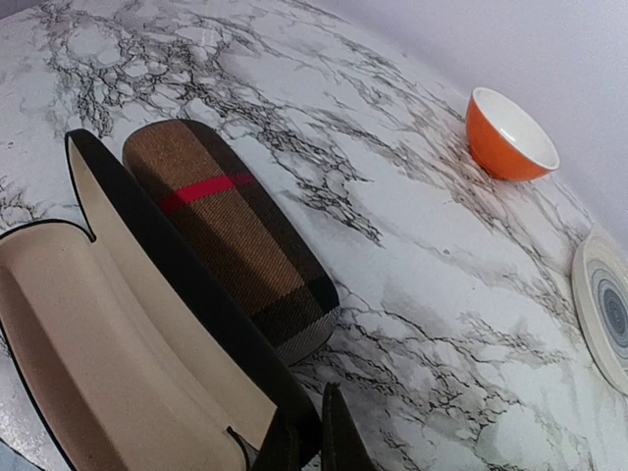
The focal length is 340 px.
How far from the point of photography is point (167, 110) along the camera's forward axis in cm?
23.5

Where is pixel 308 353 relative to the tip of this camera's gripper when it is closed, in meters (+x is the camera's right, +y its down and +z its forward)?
(0.000, 0.003, 0.056)

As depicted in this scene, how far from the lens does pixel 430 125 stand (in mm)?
331

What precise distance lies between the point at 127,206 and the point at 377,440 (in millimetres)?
156

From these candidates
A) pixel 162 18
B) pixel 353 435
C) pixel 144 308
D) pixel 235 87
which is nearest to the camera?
pixel 353 435

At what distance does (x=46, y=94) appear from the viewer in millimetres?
212

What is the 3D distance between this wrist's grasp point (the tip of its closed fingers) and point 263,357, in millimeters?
30

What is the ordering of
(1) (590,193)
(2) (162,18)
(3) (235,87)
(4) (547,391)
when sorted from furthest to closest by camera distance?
(1) (590,193) > (2) (162,18) > (3) (235,87) > (4) (547,391)

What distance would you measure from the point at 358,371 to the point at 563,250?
28.4cm

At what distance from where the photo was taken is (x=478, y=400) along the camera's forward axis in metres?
0.175

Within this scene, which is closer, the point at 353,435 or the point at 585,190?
the point at 353,435

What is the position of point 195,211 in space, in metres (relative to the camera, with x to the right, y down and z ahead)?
(-0.050, -0.010, 0.148)

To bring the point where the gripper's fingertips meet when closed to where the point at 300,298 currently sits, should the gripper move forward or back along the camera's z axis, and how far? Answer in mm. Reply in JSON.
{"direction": "forward", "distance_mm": 50}

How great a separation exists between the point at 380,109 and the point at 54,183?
0.289 metres

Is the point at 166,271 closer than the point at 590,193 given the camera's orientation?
Yes

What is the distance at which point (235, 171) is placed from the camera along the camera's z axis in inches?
6.81

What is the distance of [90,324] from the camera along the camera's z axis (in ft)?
0.421

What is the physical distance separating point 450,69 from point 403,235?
1.139 feet

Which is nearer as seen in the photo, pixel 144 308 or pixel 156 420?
pixel 156 420

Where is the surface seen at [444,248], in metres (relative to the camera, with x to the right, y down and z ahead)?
(0.101, 0.011, 0.235)

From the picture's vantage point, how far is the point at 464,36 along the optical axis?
388mm

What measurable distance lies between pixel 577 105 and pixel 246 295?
1.584 ft

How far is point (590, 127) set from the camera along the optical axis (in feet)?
1.099

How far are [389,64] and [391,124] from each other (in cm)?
14.4

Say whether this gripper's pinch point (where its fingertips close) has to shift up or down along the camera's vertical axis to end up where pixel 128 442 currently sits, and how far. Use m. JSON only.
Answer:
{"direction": "down", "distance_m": 0.032}

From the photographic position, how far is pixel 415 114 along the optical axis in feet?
1.099

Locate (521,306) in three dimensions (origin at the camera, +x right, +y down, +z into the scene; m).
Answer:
(0.171, 0.058, 0.228)
